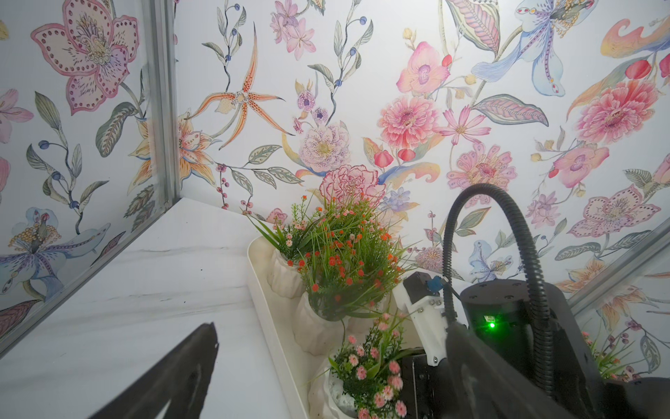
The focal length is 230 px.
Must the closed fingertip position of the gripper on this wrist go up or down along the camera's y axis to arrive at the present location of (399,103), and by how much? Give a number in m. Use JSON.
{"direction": "up", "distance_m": 0.245}

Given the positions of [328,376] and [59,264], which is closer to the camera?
[328,376]

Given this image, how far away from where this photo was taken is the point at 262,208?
0.630 metres

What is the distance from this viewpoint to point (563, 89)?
45.3 centimetres

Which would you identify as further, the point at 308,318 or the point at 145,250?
the point at 145,250

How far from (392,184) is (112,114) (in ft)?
1.837

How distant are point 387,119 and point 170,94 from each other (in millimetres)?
459

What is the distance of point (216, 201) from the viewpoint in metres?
0.631

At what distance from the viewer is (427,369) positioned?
0.239m

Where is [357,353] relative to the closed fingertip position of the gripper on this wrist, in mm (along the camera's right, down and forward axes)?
(27, 96, 151)

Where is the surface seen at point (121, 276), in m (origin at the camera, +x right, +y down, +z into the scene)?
(-0.361, 0.117, 0.403)

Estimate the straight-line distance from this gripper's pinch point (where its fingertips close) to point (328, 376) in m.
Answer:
0.244

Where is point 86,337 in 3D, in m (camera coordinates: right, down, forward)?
(-0.341, 0.174, 0.326)

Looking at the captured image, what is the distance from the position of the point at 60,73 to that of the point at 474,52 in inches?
25.69

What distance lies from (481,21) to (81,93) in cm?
65.9

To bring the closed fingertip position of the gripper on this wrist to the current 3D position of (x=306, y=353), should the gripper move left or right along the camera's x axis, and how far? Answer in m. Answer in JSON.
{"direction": "left", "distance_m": 0.044}

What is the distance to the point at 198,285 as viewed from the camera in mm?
433

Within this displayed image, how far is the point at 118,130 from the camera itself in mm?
428

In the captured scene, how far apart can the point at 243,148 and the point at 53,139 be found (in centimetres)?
29.2

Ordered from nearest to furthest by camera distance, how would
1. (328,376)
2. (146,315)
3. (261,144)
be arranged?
(328,376)
(146,315)
(261,144)

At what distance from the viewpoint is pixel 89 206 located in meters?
0.418

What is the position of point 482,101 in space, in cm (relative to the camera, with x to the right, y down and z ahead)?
(30.2, -19.3, 47.1)

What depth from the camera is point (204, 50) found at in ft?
1.519

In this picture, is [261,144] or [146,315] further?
[261,144]

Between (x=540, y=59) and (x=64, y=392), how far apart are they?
85.8cm

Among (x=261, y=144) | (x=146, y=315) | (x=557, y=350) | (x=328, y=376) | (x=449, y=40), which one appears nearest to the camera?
(x=557, y=350)

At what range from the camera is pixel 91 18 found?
0.337 m
